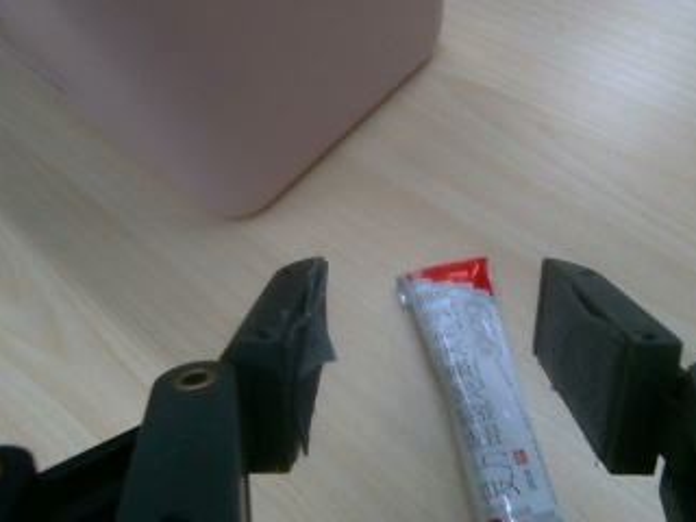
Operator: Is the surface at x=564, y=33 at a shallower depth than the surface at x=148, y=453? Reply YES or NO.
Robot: NO
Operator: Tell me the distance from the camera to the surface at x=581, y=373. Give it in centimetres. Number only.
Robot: 8
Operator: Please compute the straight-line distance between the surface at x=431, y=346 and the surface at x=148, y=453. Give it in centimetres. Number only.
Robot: 10
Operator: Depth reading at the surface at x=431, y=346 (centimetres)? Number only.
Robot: 15
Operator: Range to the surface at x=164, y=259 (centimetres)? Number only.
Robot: 19
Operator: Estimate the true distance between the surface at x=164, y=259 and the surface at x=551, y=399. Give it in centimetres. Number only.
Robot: 15
